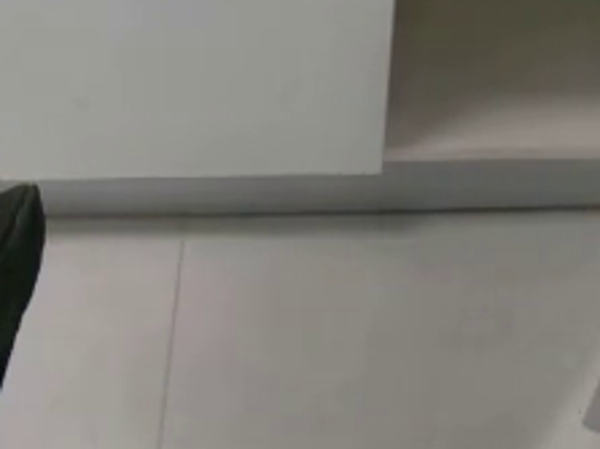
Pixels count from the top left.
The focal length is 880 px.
Work out how far the spot at (x=501, y=364) is from the camera's viewpoint. No need to be exact. Answer: 33 inches.
Work out how far the spot at (x=17, y=219) is from the camera's viewpoint. No need to be exact. Answer: 5 inches.
Work out how far the spot at (x=9, y=87) is from the camera's viewpoint. No need to be exact. Answer: 31 inches.
Work out how far the spot at (x=95, y=272) is from the camera's viewpoint. No need to be exact. Answer: 36 inches.
Work out how far the spot at (x=238, y=289) is from the camera's viewpoint. No need to be exact. Answer: 35 inches.
Work out how far the spot at (x=238, y=98) is from the camera's viewpoint. No need to be exact. Answer: 31 inches.
Camera-to-spot at (x=361, y=318) range? No need to be exact. Answer: 34 inches.
